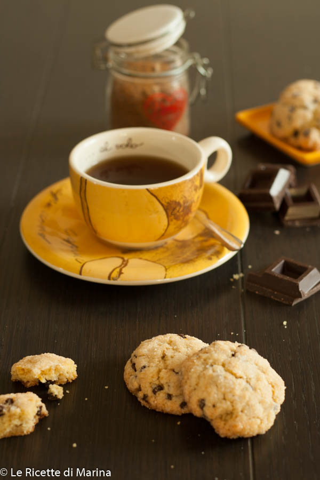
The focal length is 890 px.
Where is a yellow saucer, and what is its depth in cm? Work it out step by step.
Position in the image: (121, 264)
Edge pixels: (23, 239), (244, 240)
Size in pixels = √((244 − 23)² + (240 − 239)²) = 221 px
Actual size ≈ 15.0 cm
Depth = focal length × actual size / size in pixels = 890 × 15.0 / 221 = 60.4 cm
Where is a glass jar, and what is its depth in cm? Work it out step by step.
Position in the image: (151, 85)
Edge pixels: (108, 81), (206, 90)
Size in pixels = √((206 − 108)² + (90 − 81)²) = 98 px
Actual size ≈ 8.0 cm
Depth = focal length × actual size / size in pixels = 890 × 8.0 / 98 = 72.7 cm
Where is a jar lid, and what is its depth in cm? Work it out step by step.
Position in the image: (147, 30)
Edge pixels: (109, 41), (184, 20)
Size in pixels = √((184 − 109)² + (41 − 20)²) = 78 px
Actual size ≈ 6.2 cm
Depth = focal length × actual size / size in pixels = 890 × 6.2 / 78 = 70.7 cm
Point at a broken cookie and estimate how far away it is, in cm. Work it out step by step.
Position in the image: (44, 369)
Edge pixels: (11, 371), (76, 368)
Size in pixels = √((76 − 11)² + (371 − 368)²) = 65 px
Actual size ≈ 3.8 cm
Depth = focal length × actual size / size in pixels = 890 × 3.8 / 65 = 52.0 cm
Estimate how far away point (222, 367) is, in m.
0.488
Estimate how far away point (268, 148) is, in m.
0.765
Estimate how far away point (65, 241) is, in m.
0.609
